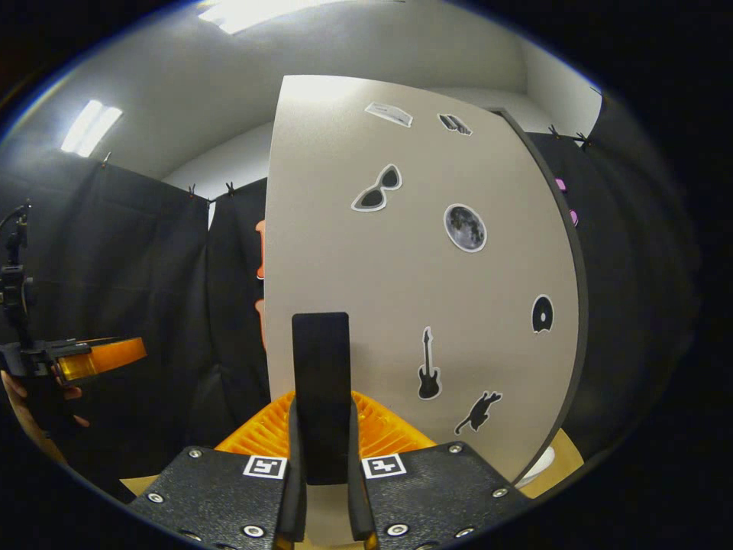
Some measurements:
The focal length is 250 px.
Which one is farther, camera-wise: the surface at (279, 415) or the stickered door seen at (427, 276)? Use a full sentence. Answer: Of the surface at (279, 415) and the stickered door seen at (427, 276), the camera is farther from the stickered door seen at (427, 276).
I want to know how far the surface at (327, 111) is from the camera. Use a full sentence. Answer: The z-distance from the camera to the surface at (327, 111) is 18.0 centimetres.
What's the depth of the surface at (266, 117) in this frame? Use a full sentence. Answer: The camera depth at the surface at (266, 117) is 174.6 centimetres.
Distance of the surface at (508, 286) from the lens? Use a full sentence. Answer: The surface at (508, 286) has a depth from the camera of 16.8 centimetres.
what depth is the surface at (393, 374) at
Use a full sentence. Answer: The surface at (393, 374) has a depth from the camera of 16.2 centimetres.
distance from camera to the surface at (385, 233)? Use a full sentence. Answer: From the viewpoint of this photo, the surface at (385, 233) is 17.0 centimetres away.
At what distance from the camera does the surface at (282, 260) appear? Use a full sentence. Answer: The estimated depth of the surface at (282, 260) from the camera is 16.8 centimetres.
